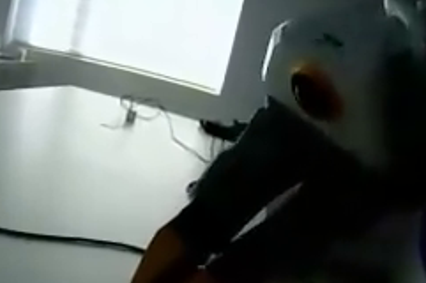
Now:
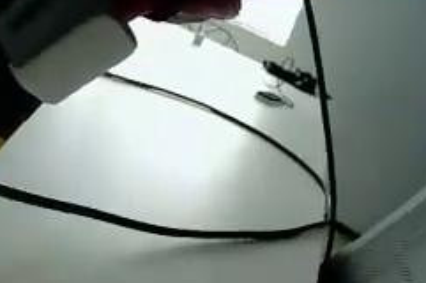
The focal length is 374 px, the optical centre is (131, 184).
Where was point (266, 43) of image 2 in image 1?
[199, 94]
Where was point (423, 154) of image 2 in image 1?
hidden
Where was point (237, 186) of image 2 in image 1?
out of view
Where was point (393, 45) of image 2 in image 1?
hidden
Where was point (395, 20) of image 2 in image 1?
hidden
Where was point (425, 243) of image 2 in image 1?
out of view
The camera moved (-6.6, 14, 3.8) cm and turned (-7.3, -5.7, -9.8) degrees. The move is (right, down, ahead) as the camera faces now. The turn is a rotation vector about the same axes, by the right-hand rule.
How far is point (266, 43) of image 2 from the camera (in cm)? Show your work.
Match in image 1: (199, 94)
Lens distortion: too large to triangulate
Depth by eye ≈ 212.6 cm
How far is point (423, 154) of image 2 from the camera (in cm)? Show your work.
Match in image 1: hidden, so can't triangulate
Depth by eye ≈ 181.0 cm
